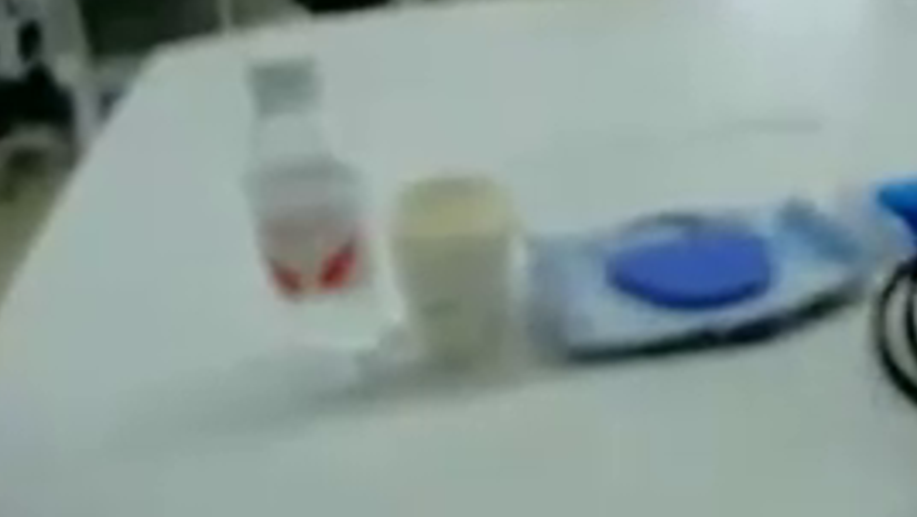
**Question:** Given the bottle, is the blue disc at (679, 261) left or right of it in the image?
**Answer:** right

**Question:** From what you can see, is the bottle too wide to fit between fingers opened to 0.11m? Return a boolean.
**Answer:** false

